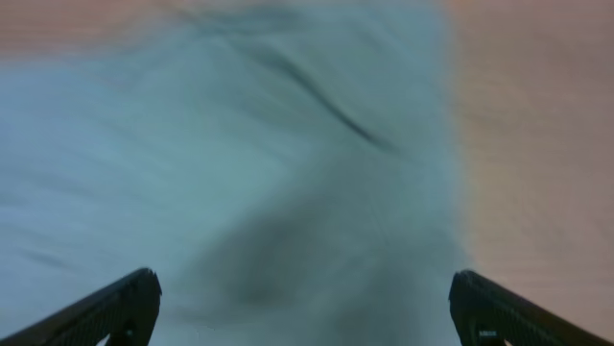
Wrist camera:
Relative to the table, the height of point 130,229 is 0 millimeters.
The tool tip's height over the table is 133 millimeters.
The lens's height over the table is 231 millimeters.
